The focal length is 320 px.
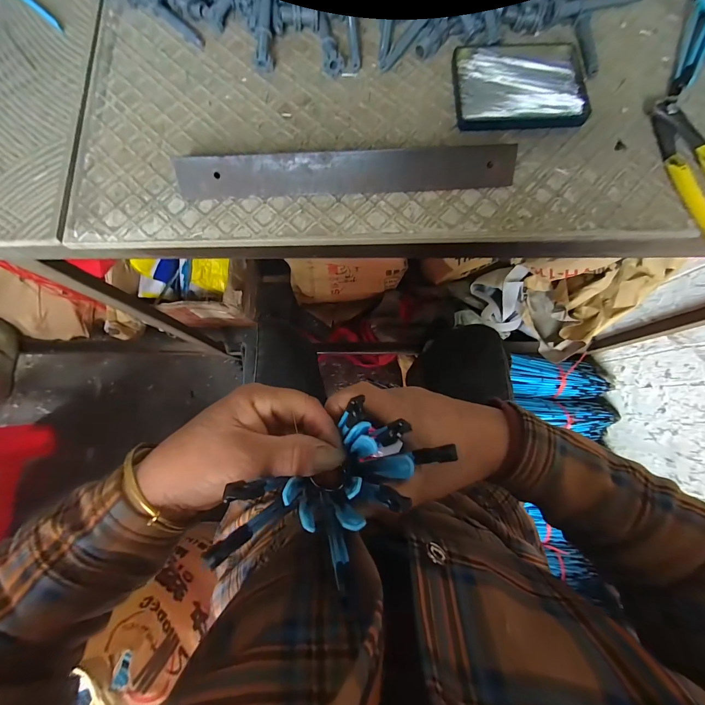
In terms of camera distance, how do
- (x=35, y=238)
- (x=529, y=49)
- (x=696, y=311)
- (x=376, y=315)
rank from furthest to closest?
(x=376, y=315) > (x=696, y=311) > (x=529, y=49) > (x=35, y=238)

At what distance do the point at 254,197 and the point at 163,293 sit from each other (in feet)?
2.335

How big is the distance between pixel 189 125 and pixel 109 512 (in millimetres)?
355

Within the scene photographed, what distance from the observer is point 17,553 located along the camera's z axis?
0.182m

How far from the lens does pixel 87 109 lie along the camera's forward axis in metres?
0.333

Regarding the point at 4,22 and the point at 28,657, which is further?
the point at 4,22

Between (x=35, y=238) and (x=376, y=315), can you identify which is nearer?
(x=35, y=238)

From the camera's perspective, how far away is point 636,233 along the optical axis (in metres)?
0.305

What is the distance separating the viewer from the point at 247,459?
182mm

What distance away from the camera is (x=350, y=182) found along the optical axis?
0.311m

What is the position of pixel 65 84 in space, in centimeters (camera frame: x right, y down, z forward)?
(-29.9, -28.0, 33.7)

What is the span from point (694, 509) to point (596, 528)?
6.5cm

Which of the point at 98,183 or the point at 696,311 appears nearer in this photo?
the point at 98,183

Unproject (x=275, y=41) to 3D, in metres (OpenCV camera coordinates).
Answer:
(-0.083, -0.337, 0.351)

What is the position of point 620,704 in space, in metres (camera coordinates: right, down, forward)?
(0.114, 0.150, 0.138)

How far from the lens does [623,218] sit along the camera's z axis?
1.014 feet

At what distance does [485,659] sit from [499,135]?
1.354 ft

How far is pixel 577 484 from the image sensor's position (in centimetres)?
22.0

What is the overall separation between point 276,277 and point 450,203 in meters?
0.846

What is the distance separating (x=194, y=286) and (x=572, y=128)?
86.6 cm

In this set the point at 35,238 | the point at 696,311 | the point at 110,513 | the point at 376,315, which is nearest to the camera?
the point at 110,513

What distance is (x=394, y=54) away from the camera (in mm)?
335

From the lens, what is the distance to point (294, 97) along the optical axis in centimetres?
33.8
